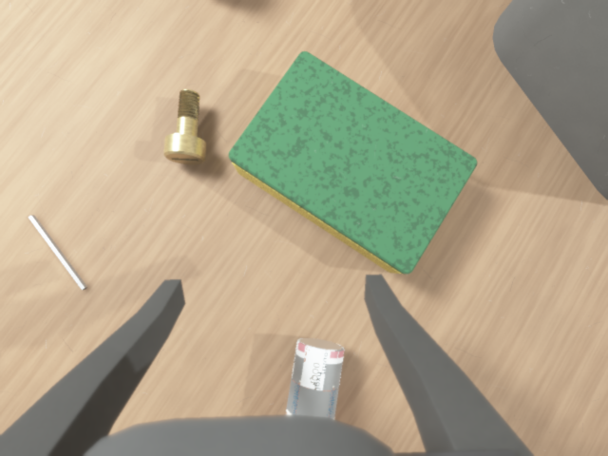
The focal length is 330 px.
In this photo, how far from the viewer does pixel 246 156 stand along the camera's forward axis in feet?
0.58

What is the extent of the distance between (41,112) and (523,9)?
11.58 inches

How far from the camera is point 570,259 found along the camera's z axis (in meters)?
0.20

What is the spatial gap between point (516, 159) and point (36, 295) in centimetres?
30.2

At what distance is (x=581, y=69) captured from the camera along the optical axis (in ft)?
0.59

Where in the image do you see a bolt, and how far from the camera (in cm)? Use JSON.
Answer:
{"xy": [186, 132], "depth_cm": 19.0}

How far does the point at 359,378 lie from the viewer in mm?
194

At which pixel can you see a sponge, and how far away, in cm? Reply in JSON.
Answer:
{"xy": [352, 163], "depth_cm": 17.7}

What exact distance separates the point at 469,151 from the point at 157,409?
0.795ft

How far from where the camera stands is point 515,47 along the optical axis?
205mm

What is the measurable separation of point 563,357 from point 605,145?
126mm

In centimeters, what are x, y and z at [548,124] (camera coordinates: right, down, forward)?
(15.8, -6.6, 21.5)

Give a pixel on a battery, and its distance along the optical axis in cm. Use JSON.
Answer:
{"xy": [315, 378], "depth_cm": 16.8}

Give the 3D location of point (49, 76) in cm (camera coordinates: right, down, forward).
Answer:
(-15.9, -9.5, 20.9)

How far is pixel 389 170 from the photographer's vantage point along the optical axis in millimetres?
177

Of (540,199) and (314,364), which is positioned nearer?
(314,364)

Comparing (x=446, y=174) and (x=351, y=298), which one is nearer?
(x=446, y=174)

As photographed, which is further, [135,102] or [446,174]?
[135,102]

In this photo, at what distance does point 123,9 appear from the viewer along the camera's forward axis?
0.707ft

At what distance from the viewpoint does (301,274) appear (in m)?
0.20
